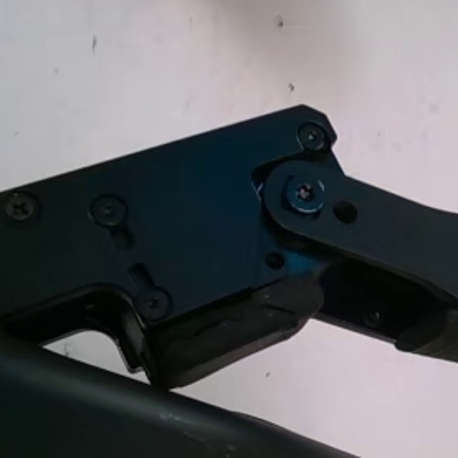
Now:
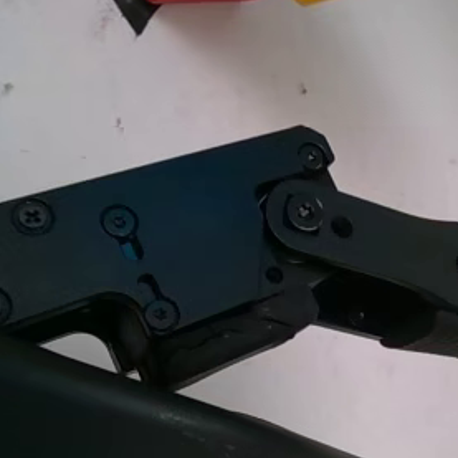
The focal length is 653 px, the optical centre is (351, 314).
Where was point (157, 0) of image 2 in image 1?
out of view
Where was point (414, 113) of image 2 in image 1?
[395, 55]
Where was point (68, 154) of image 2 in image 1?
[46, 66]
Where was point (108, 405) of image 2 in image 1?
on the gripper
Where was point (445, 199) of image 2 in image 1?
[426, 143]
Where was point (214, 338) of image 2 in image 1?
on the gripper
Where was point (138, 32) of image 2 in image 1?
out of view
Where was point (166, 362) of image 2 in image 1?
on the gripper
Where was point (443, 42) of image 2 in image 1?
out of view
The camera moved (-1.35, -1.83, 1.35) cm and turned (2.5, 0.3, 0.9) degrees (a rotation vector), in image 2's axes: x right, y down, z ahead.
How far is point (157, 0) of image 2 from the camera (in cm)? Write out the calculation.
Same point in image 1: out of view, so can't triangulate
Estimated depth ≈ 19.1 cm
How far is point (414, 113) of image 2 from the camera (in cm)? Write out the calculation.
Same point in image 1: (395, 55)
Lens distortion: small
With the camera's turn undone = (395, 55) rotated by (-2.5, -0.3, -0.9) degrees = (387, 87)
Disparity in x = 387 − 414 = -27 px
Pixels from centre = 387 − 351 = 36 px
Depth = (focal length × move right − pixels from centre × move ahead) ÷ disparity = (653 × (-1.35) − 36 × 1.35) ÷ (-27) = (-881.55 − 48.6) ÷ (-27) = -930.15 ÷ (-27) = 34.4 cm
